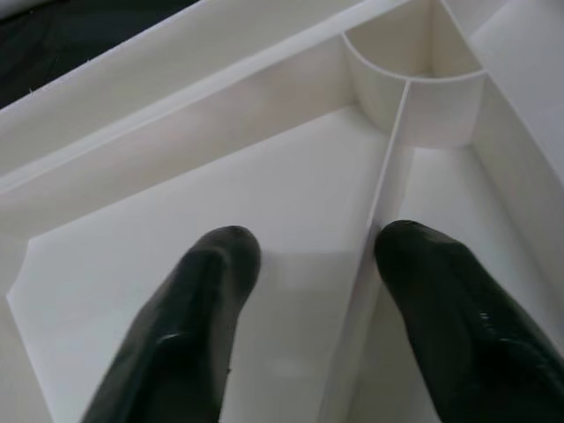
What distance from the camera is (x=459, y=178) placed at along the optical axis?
118 mm

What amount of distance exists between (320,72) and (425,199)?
57 mm

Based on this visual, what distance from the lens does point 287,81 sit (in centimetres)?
13.1

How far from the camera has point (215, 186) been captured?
15.3 cm

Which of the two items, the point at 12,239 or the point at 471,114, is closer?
the point at 471,114

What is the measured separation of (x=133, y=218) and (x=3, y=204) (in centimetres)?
5.9

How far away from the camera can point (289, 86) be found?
0.133 m

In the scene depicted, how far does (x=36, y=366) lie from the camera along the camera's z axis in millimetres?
162

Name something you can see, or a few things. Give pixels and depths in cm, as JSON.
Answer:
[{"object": "thin rib", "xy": [379, 211], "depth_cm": 11.0}]

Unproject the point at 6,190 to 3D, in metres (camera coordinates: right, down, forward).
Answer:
(-0.128, -0.009, 0.164)

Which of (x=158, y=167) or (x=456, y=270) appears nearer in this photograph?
(x=456, y=270)

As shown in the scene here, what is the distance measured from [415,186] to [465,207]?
17mm

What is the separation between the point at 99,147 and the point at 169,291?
10.1 centimetres

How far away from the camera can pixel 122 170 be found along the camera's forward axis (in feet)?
0.513

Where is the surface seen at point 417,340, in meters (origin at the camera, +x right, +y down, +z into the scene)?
(0.028, 0.028, 0.075)

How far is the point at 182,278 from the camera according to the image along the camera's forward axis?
6.8 centimetres

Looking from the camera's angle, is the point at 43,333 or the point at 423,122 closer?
the point at 423,122

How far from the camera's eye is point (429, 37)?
0.400 feet
